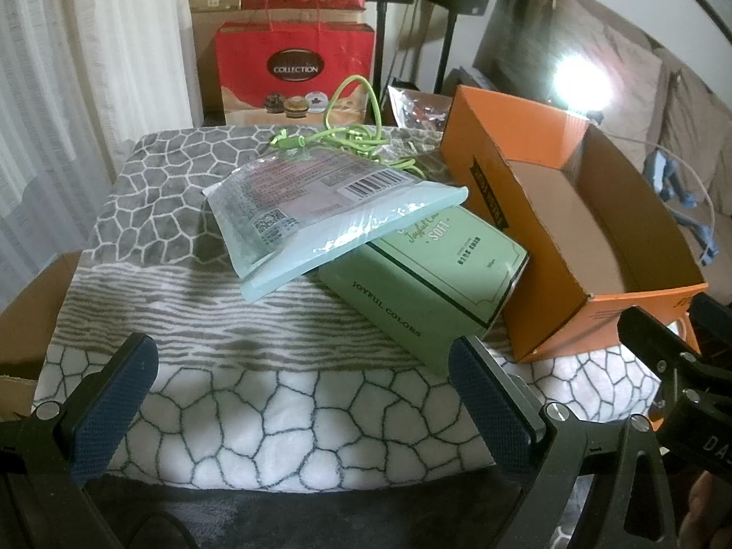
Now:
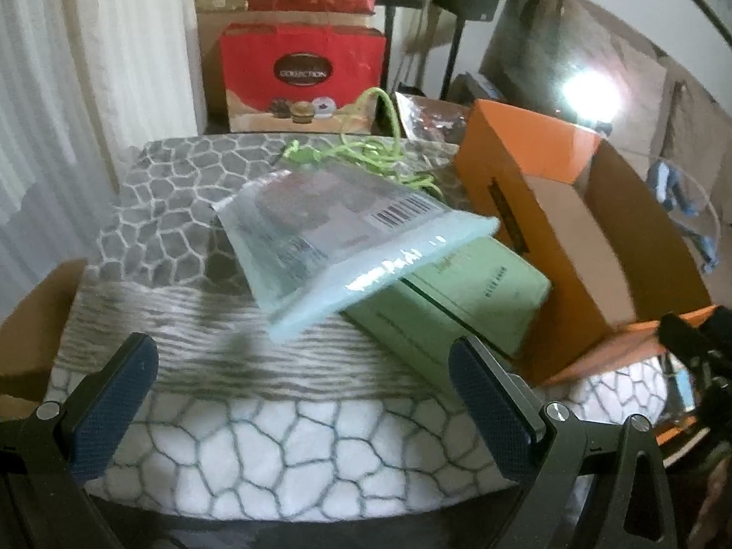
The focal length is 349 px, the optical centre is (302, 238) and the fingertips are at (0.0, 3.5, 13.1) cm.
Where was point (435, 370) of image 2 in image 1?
[415, 341]
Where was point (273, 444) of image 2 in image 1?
[254, 413]
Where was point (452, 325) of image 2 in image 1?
[427, 292]
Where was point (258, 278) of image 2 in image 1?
[238, 248]
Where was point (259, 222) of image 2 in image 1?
[243, 201]
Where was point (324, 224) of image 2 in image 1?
[300, 197]
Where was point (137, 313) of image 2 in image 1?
[129, 291]
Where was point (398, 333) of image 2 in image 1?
[376, 303]
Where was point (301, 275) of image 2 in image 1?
[274, 240]
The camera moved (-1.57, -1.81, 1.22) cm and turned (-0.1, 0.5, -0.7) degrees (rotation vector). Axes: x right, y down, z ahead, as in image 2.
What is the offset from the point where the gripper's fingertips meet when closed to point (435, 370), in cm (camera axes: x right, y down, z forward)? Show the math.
In image 1: (415, 341)
Lens distortion: too large to triangulate
Estimated depth ≈ 20.7 cm
Right of the camera ≈ 8.8 cm
Down from the camera ≈ 8.7 cm
Offset = (right, down, depth) - fingertips = (8.8, 8.7, 20.7) - (0.0, 3.5, 13.1) = (8.8, 5.2, 7.6) cm
If I closed now, would that point be between the fingertips? no
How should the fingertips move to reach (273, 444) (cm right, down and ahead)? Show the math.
In image 1: (254, 413)
Lens distortion: too large to triangulate
Estimated depth ≈ 19.4 cm
Right of the camera ≈ -1.9 cm
Down from the camera ≈ 13.1 cm
Offset = (right, down, depth) - fingertips = (-1.9, 13.1, 19.4) - (0.0, 3.5, 13.1) = (-1.9, 9.6, 6.3) cm
If I closed now, would that point be between the fingertips? no
